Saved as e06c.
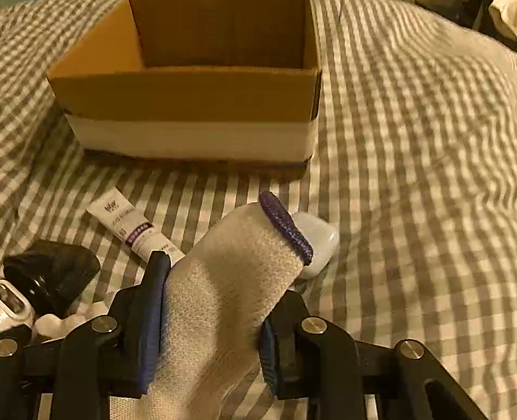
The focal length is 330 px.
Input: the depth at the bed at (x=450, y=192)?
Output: about 23.4 centimeters
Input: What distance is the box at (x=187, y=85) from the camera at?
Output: about 21.2 centimeters
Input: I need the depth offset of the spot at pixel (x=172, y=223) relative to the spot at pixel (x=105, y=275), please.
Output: about 3.5 centimeters
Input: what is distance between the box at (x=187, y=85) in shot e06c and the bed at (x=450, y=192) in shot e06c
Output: about 21.7 centimeters
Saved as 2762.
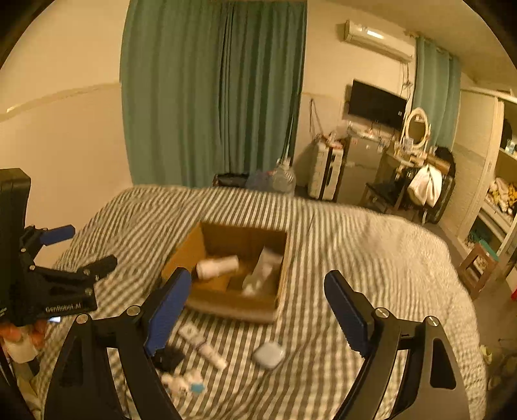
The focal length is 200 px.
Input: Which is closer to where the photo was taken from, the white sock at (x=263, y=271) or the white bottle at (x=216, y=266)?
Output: the white sock
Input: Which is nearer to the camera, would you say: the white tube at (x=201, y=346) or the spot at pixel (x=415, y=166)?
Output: the white tube at (x=201, y=346)
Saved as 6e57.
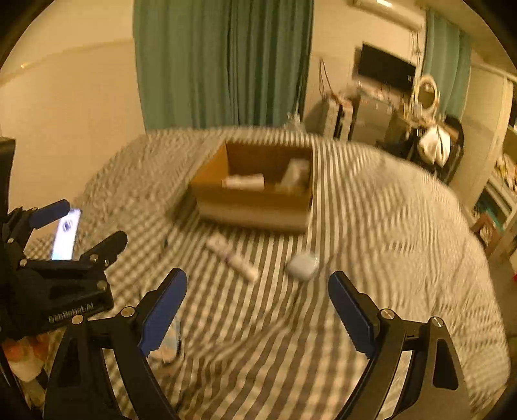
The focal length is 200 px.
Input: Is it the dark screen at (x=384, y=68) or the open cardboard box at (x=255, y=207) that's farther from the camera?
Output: the dark screen
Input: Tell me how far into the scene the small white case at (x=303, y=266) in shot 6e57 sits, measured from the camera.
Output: about 33.1 centimeters
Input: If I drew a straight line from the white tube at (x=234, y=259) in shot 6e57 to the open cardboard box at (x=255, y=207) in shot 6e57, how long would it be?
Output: about 9.6 centimeters
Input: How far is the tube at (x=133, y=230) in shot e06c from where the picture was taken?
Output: about 24.1 centimeters
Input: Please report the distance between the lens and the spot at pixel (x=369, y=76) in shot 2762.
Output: about 160.3 centimeters
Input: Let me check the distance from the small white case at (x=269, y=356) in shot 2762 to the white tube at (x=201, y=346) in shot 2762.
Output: about 12.5 centimeters
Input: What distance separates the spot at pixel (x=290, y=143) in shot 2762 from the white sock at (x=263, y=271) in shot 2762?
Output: about 217.4 centimeters
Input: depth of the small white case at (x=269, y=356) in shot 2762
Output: about 30.0 centimeters
